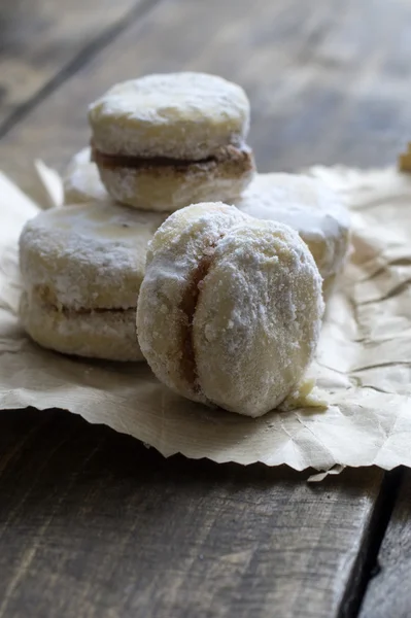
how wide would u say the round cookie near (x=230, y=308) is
roughly 5.0 centimeters

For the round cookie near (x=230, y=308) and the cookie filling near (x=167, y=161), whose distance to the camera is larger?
the cookie filling

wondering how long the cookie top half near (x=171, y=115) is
roughly 4.7 centimeters

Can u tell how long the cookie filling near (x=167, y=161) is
roughly 4.8 centimeters

